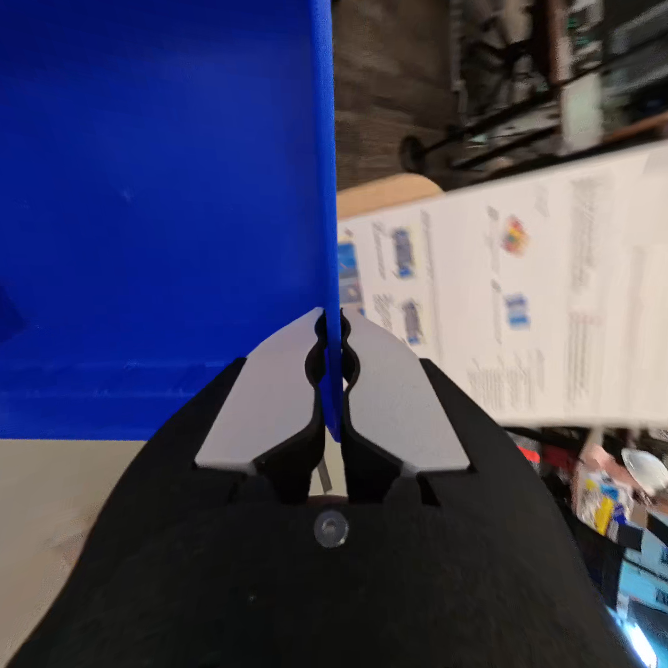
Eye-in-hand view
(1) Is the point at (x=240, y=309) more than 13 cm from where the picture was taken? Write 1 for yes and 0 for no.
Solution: 1
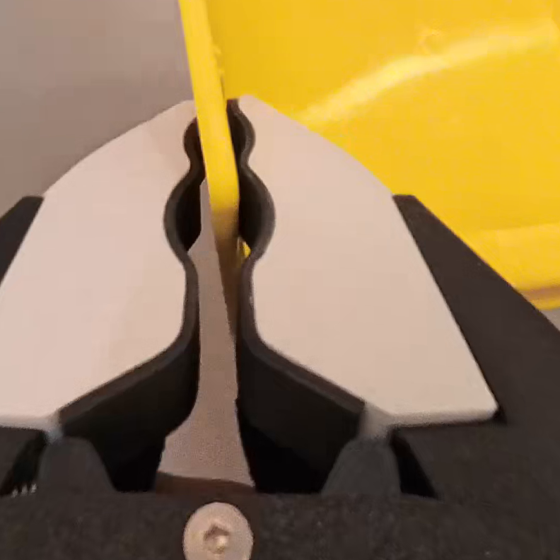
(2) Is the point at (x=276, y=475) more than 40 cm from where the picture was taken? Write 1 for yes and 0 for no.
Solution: 0
